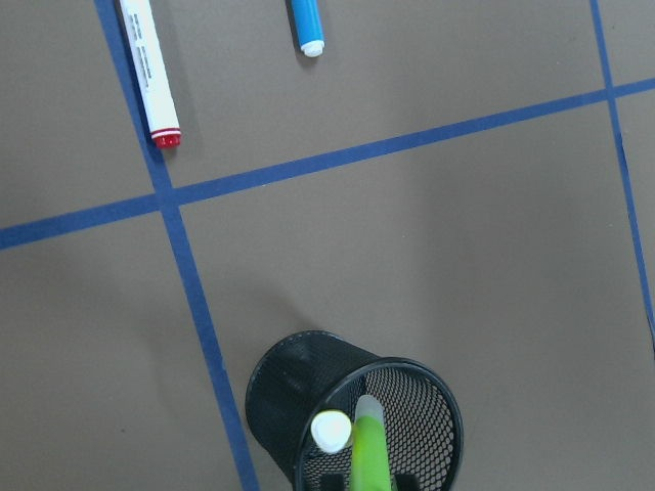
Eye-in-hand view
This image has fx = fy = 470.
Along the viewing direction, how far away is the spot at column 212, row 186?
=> Roughly 11.1 inches
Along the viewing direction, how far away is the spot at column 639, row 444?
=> Roughly 17.4 inches
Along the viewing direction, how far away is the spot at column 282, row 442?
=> Roughly 9.2 inches
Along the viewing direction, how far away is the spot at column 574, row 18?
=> Roughly 16.0 inches
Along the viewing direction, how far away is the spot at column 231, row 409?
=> Roughly 11.3 inches
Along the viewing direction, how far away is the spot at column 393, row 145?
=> Roughly 13.1 inches
